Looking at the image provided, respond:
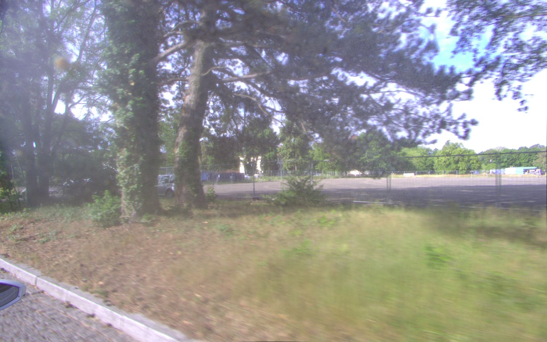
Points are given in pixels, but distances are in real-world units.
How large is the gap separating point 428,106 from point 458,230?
3.72 m

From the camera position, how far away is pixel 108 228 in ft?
20.5

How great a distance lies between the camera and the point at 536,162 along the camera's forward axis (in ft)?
28.7

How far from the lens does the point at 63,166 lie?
12040 millimetres

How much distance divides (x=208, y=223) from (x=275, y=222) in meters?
1.48

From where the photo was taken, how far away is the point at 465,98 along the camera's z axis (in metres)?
6.75

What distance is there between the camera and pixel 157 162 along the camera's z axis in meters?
6.83

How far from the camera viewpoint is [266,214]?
7.63 m

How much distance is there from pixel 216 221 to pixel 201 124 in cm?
411

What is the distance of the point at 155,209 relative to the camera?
22.0 ft

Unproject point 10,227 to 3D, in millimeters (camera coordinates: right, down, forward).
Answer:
(-6661, 1248, 7071)

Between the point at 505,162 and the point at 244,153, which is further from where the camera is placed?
the point at 244,153

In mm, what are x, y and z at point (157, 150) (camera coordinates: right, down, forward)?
(-2889, -612, 6952)

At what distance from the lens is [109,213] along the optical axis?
675 cm

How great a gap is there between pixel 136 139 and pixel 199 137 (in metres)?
3.09

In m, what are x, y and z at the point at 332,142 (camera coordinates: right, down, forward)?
(2.15, -1.19, 10.34)

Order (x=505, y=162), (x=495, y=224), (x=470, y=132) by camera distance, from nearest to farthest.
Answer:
(x=495, y=224) < (x=470, y=132) < (x=505, y=162)

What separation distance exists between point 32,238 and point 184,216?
3105mm

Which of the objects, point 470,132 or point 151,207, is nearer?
point 151,207

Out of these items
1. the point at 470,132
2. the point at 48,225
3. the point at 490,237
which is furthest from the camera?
the point at 470,132

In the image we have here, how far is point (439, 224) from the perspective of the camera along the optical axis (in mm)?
5989

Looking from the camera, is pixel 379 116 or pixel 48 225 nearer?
pixel 48 225

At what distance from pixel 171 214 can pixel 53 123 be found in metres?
10.8
